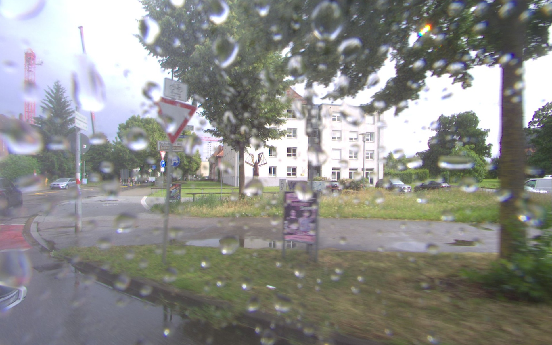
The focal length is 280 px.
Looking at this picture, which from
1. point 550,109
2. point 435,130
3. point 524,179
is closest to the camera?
point 524,179

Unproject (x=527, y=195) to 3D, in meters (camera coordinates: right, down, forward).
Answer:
(3.36, 0.22, 3.77)

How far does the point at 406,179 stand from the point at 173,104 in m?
47.4

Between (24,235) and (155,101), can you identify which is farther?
(24,235)

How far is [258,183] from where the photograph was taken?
120ft

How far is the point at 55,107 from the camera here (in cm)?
5218

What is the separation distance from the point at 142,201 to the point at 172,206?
6.34 metres

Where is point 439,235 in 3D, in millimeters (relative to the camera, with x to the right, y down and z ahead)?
(4373, 1472, 7554)

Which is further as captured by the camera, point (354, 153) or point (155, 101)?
point (354, 153)

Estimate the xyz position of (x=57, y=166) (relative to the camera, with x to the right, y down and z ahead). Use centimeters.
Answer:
(-3880, -199, 5012)

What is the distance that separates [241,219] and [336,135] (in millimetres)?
35238

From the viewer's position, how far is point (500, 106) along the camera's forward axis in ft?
13.0

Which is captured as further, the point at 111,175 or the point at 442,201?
the point at 111,175

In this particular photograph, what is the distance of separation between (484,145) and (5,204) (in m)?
76.8

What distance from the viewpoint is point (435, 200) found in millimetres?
13729

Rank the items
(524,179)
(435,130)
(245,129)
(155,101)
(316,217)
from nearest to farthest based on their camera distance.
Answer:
(524,179) → (155,101) → (316,217) → (245,129) → (435,130)

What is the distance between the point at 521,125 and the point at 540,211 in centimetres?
775

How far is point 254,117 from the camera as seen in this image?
1368cm

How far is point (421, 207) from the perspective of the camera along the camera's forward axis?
11292 mm

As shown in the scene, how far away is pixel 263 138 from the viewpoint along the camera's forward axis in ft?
49.0

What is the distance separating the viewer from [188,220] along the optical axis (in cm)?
984

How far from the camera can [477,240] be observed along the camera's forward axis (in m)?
6.93

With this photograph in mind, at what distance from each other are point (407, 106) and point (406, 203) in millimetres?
6684
